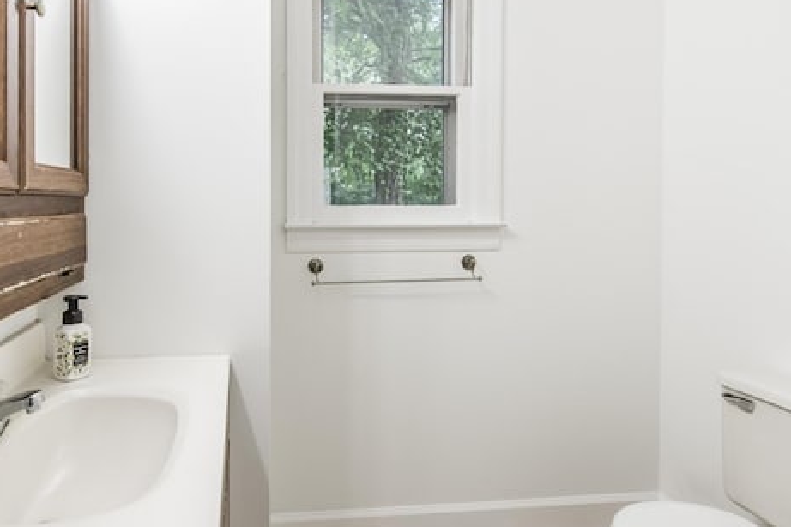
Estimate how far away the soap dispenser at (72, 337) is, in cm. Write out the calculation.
Opposite edges: (74, 294), (71, 380)
True size ≈ 17.6 cm
Size in the image = √((74 - 71)² + (380 - 294)²) = 86 px
Focal length ≈ 610 px
Distance = focal length · true size / size in the image = 610 · 17.6 / 86 = 124.8 cm
